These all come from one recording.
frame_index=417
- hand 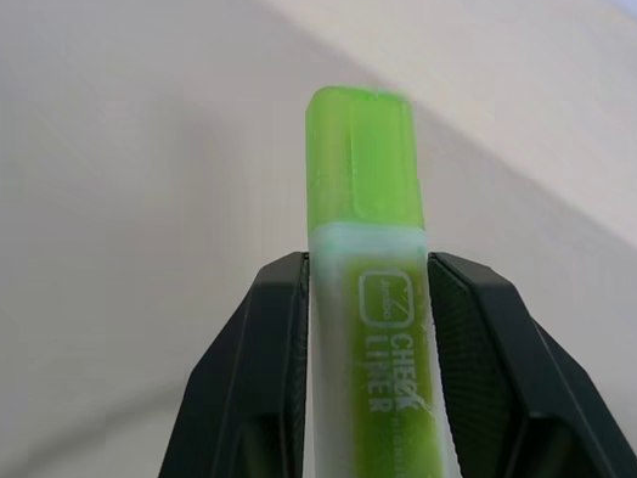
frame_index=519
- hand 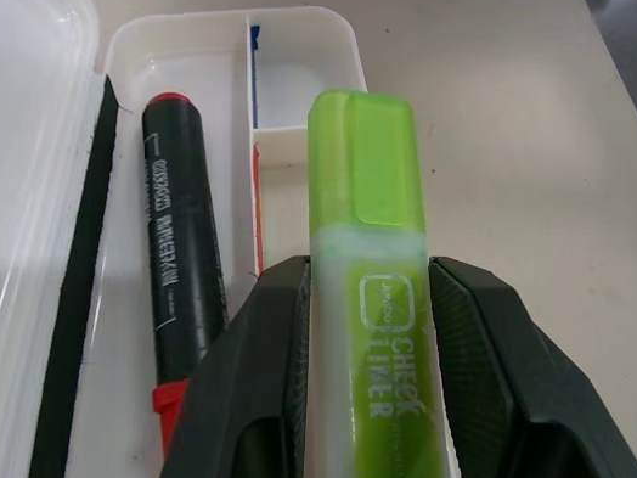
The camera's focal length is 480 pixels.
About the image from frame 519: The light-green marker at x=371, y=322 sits 87 mm from the camera.
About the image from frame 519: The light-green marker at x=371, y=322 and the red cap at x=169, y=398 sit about 49 mm from each other.
